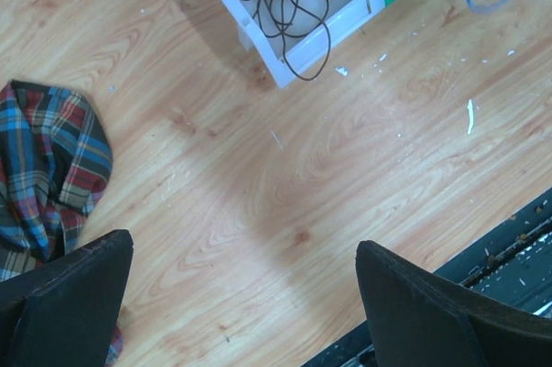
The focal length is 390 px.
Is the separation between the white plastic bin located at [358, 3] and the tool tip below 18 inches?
Yep
